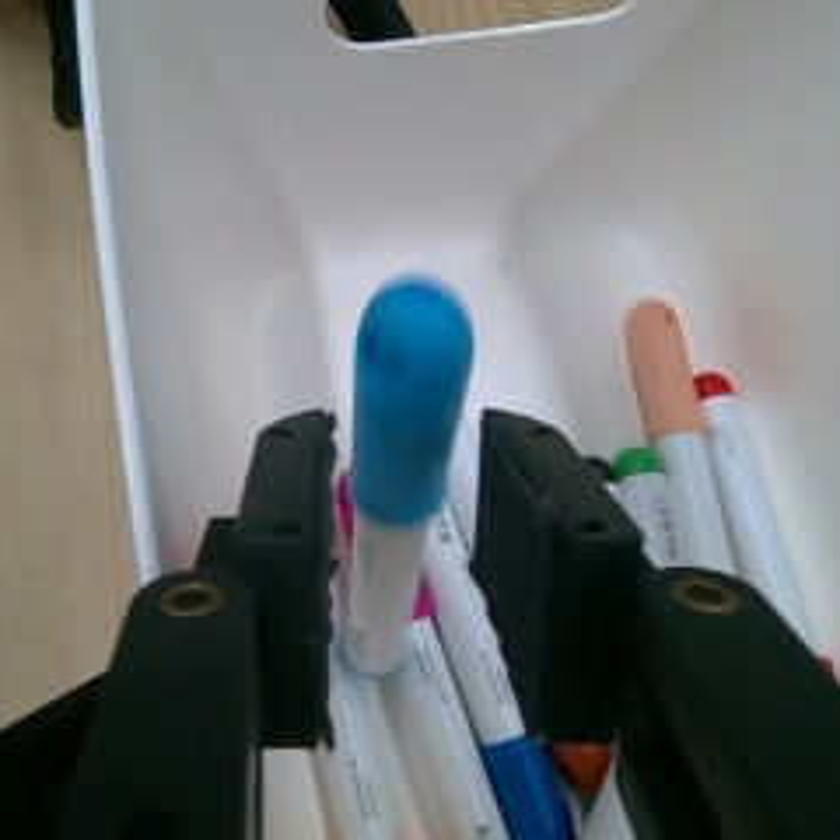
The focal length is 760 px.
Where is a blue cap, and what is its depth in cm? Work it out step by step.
Location: (516, 761)
Edge pixels: (497, 803), (553, 784)
Size in pixels = √((553 - 497)² + (803 - 784)²) = 59 px
Actual size ≈ 1.5 cm
Distance from the camera = focal length × actual size / size in pixels = 760 × 1.5 / 59 = 19.3 cm
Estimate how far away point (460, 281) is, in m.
0.258
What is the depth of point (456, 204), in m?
0.248
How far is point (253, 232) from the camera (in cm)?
22.8
